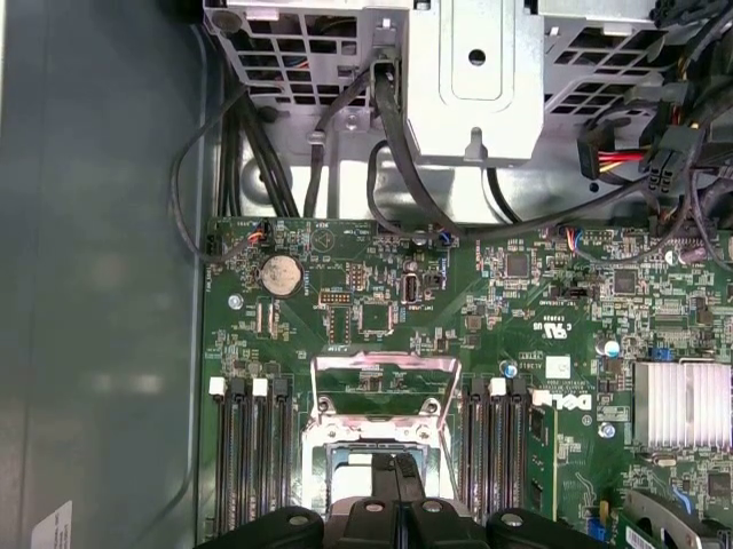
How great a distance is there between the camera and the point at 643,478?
0.23 m

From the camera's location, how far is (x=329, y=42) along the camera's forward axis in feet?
0.60

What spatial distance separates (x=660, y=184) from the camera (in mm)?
157

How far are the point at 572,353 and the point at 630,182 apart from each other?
9.1 centimetres

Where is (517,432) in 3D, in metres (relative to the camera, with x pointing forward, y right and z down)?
(0.230, 0.077, 0.078)

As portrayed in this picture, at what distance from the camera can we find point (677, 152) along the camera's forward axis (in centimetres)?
15.1

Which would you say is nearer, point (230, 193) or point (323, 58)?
point (323, 58)

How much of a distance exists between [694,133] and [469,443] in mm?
166

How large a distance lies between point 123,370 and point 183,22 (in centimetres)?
15.4

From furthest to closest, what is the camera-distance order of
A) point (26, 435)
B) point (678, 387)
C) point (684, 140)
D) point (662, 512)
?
point (678, 387), point (662, 512), point (684, 140), point (26, 435)

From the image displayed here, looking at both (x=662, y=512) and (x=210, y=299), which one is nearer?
(x=662, y=512)

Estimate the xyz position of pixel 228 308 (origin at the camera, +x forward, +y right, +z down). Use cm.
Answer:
(23.3, -7.1, 1.5)

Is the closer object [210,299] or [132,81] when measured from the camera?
[132,81]

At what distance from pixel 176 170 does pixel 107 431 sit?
0.11 m

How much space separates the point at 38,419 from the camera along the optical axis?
11.4 cm

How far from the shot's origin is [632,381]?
23.7 centimetres

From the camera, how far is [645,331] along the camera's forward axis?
238mm

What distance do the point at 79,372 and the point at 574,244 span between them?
8.28 inches

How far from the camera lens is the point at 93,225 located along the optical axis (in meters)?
0.14

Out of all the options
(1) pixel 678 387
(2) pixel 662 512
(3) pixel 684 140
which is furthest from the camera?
(1) pixel 678 387

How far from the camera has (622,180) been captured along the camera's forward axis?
22.3 centimetres

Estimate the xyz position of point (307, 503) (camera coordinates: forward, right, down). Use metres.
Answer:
(0.228, -0.030, 0.113)

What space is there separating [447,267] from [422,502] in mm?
143
